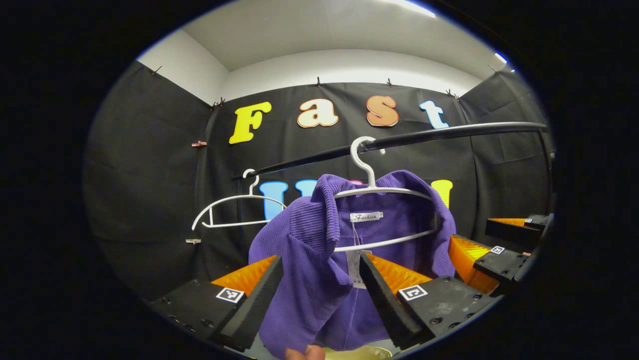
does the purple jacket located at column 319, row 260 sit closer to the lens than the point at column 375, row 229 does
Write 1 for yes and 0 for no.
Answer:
1
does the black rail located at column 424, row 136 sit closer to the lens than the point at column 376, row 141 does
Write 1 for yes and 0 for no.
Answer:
1
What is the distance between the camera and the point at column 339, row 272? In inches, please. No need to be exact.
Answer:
6 in
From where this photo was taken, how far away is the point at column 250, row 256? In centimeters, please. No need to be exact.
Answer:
20 cm
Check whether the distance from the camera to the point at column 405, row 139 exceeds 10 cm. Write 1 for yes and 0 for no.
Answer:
1
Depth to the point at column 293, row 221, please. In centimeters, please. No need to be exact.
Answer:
20 cm
